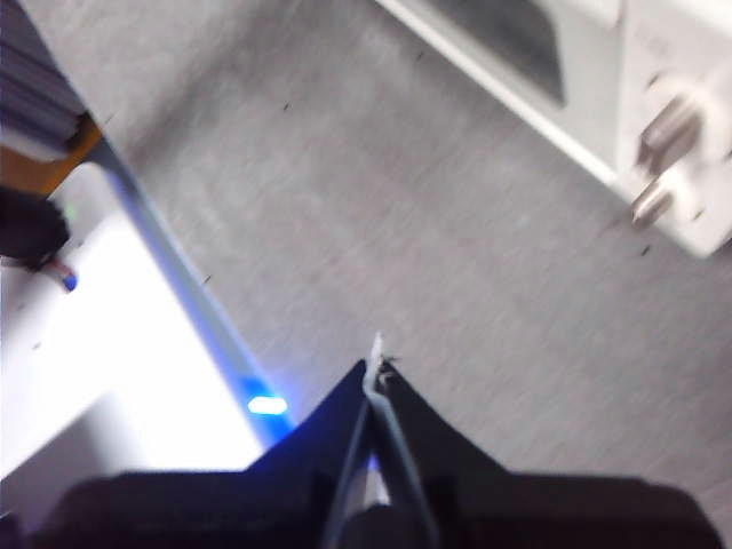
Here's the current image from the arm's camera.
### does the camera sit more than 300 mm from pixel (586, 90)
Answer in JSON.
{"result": false}

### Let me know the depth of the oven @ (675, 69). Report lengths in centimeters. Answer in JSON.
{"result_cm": 16.0}

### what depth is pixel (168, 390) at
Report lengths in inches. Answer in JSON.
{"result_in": 16.9}

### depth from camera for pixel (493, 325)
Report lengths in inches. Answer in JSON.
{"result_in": 13.4}

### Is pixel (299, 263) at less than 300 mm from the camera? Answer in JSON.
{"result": false}

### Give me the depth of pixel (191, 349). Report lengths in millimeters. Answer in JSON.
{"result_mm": 429}

